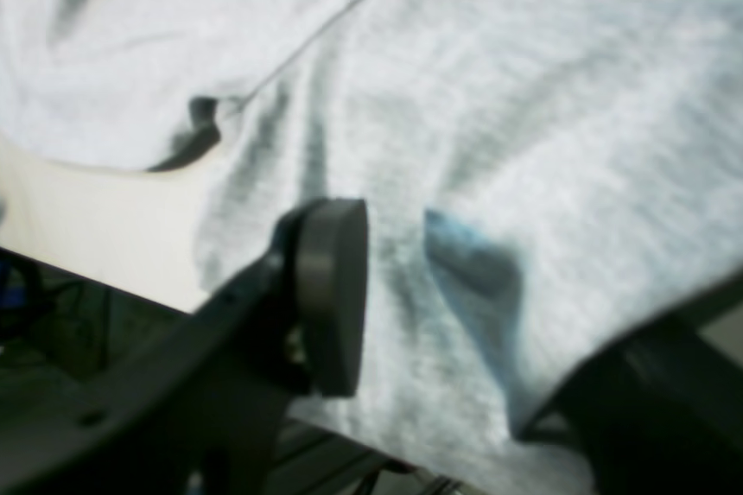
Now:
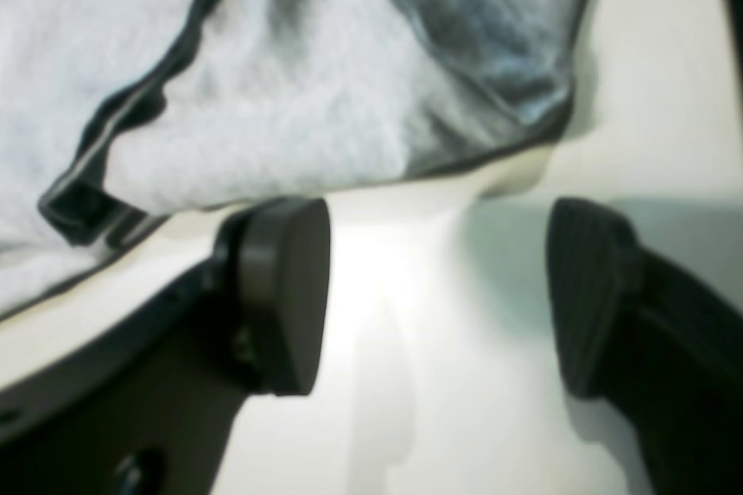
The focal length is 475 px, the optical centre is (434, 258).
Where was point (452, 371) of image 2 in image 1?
out of view
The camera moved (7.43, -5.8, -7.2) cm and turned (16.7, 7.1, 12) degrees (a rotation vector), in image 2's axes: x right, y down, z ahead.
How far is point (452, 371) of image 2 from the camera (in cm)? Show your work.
Same point in image 1: out of view, so can't triangulate
Estimated depth ≈ 15.1 cm
